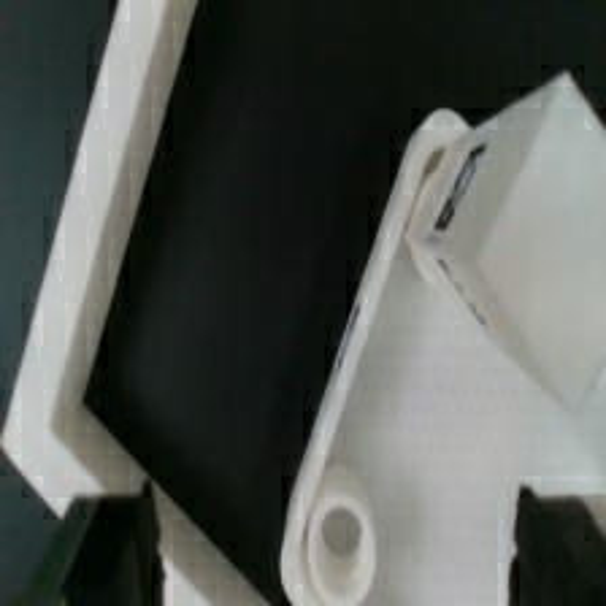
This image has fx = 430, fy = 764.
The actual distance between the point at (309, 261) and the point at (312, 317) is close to 1.7 cm.
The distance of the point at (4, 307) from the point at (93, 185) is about 8.5 cm.
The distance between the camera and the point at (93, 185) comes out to 20.9 cm.
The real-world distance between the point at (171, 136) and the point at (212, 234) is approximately 3.6 cm.
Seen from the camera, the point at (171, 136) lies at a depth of 23.1 cm.
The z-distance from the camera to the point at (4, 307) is 24.5 cm.
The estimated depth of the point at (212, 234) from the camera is 23.3 cm.
